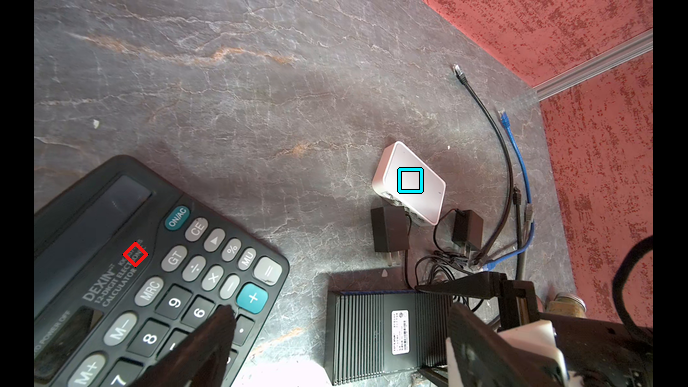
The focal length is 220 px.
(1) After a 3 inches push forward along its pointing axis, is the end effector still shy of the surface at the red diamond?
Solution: nope
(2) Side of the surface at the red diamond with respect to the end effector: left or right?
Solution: left
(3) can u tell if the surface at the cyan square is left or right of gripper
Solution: right
